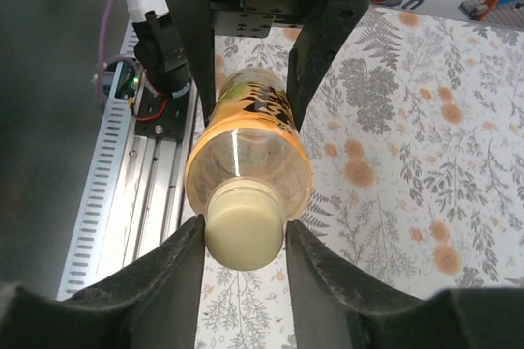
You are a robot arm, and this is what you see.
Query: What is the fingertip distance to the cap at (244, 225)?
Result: 0.7 cm
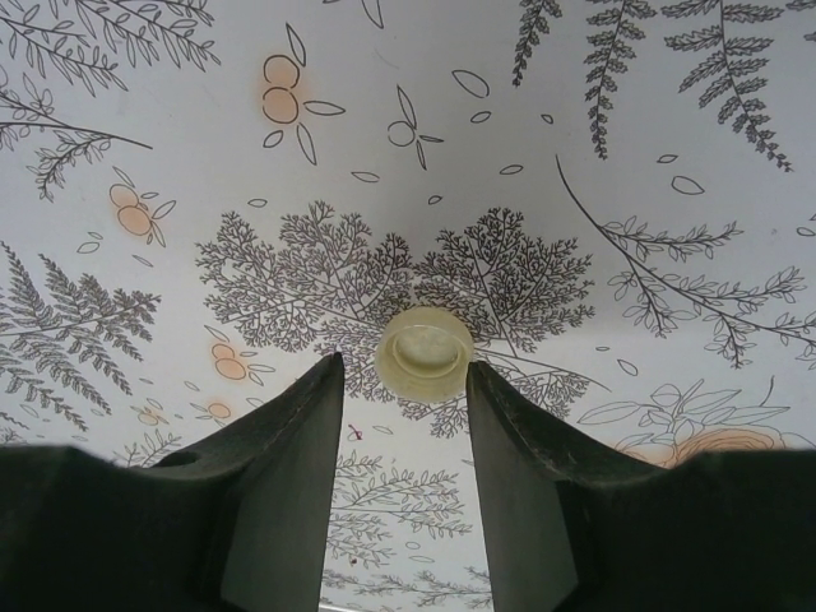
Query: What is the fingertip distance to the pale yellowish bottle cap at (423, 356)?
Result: 1.2 cm
